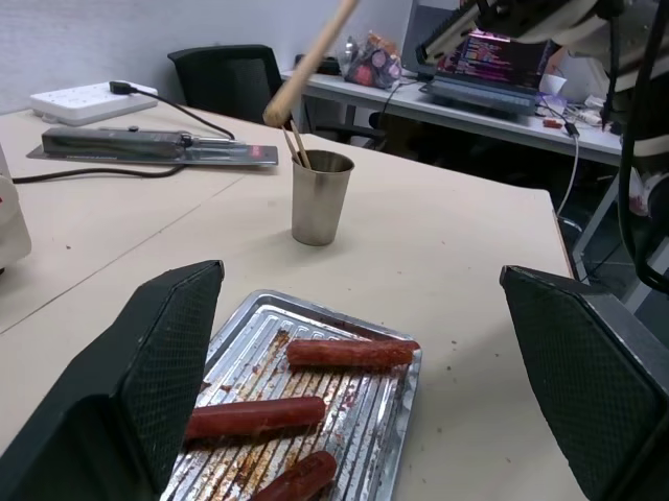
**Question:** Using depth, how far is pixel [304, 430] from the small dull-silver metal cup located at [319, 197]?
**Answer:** Approx. 22.7 cm.

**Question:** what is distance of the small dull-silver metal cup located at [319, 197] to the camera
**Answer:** Approx. 40.5 cm.

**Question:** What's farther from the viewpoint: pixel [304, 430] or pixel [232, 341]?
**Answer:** Pixel [232, 341].

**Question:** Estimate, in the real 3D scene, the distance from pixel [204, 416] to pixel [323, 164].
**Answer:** Approx. 29.2 cm.

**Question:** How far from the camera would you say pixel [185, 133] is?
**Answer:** Approx. 59.7 cm.

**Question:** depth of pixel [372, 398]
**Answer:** Approx. 27.6 cm.

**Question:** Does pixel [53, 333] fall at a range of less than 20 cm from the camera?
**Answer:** No.

